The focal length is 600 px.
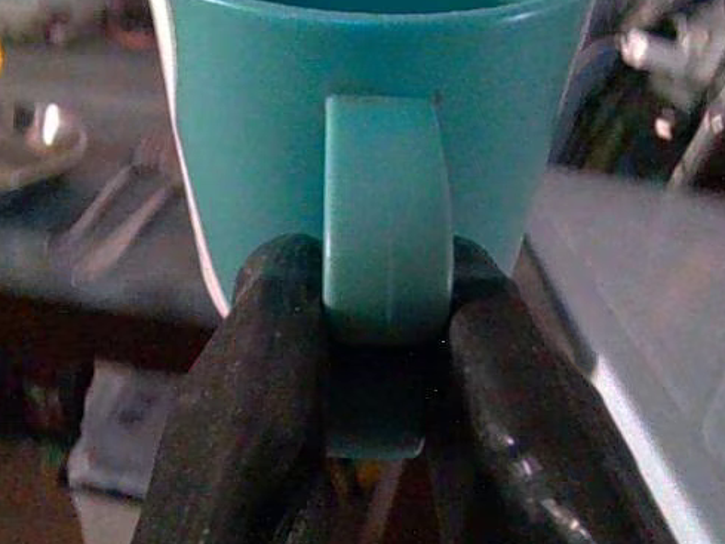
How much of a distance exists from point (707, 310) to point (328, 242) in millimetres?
380

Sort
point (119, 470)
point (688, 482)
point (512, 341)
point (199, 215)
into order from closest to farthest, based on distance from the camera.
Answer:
point (512, 341) < point (199, 215) < point (688, 482) < point (119, 470)

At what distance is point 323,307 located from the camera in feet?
0.238

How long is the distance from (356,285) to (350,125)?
0.84 inches

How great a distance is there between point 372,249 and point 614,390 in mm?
271

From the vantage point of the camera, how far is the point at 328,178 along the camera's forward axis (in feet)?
0.244

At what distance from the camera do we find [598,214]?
0.490 m

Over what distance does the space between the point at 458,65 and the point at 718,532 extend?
9.30 inches

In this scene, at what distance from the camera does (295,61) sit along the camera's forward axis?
0.263 ft

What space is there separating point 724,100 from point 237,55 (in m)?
0.630

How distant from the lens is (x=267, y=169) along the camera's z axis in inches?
3.77

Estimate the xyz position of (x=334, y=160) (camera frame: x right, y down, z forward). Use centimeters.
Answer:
(-0.4, -1.4, 7.5)

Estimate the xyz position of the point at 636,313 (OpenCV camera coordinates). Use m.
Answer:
(0.161, 0.024, 0.364)

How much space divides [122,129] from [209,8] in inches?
16.43

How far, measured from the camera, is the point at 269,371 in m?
0.062

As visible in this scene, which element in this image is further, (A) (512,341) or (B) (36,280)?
(B) (36,280)

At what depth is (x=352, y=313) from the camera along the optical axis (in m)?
0.072

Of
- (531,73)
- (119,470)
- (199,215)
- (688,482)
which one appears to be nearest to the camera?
(531,73)

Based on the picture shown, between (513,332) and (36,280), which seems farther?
(36,280)

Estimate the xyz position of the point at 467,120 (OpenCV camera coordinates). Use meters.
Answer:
(0.015, -0.022, 0.088)

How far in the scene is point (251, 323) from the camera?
0.067 m

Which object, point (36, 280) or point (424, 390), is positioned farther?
point (36, 280)

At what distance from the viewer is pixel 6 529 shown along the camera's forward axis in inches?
34.94
